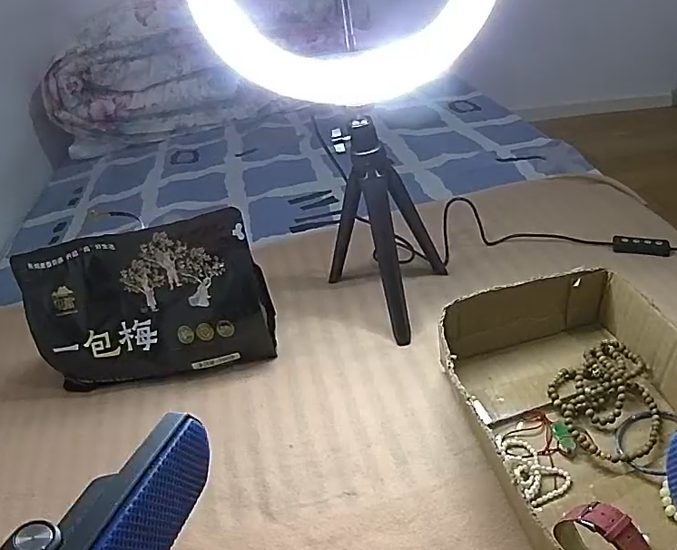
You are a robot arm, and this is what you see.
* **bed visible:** Yes
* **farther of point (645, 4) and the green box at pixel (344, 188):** Green box not visible
